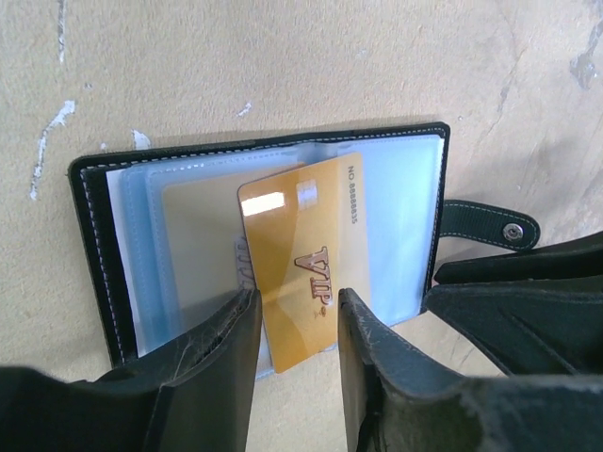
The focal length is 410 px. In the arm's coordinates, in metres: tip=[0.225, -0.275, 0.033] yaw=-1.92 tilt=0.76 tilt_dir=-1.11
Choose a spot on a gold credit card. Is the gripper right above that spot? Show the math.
Gold credit card: pixel (303, 212)
Spot straight below the gripper: (280, 284)
Offset right in the picture ≈ 0.010 m
Offset up in the picture ≈ 0.027 m
Picture right, in the arm's axes = (cos(yaw), sin(yaw)) = (cos(-1.92), sin(-1.92)) = (-0.342, -0.940)
Picture up, in the arm's axes = (-sin(yaw), cos(yaw)) = (0.940, -0.342)
Move = offset right × picture right + offset up × picture up = 0.010 × (-0.342, -0.940) + 0.027 × (0.940, -0.342) = (0.022, -0.019) m
Goal = tip + move = (0.225, -0.275) + (0.022, -0.019) = (0.247, -0.294) m
Length of the move = √(0.022² + (-0.019)²) = 0.029 m
Lined up (within 0.02 m)? 0.029 ≥ 0.02, so no
